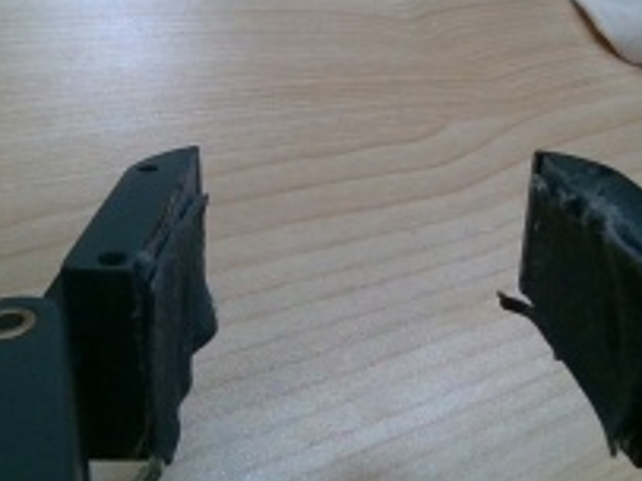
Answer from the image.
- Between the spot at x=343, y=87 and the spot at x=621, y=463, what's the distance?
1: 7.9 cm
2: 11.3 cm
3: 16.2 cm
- 2
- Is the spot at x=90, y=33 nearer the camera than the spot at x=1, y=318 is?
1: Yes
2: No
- 2
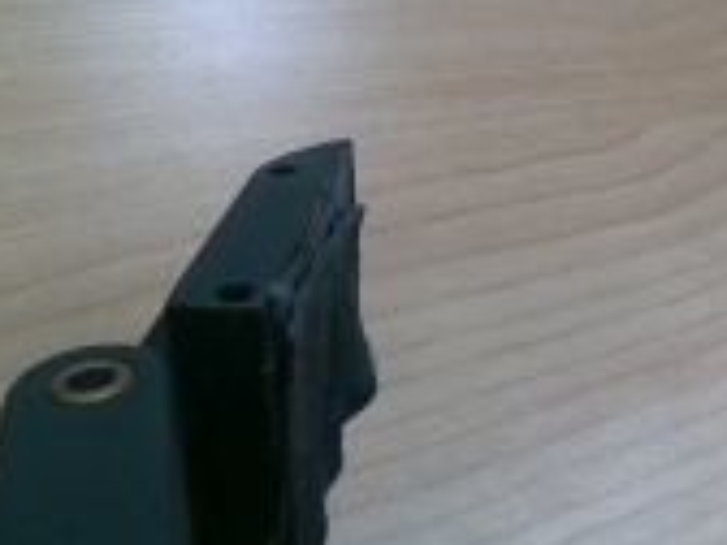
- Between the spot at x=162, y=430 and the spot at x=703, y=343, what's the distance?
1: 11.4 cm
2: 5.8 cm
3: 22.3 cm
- 1
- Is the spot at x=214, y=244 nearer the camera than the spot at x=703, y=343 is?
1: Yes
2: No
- 1
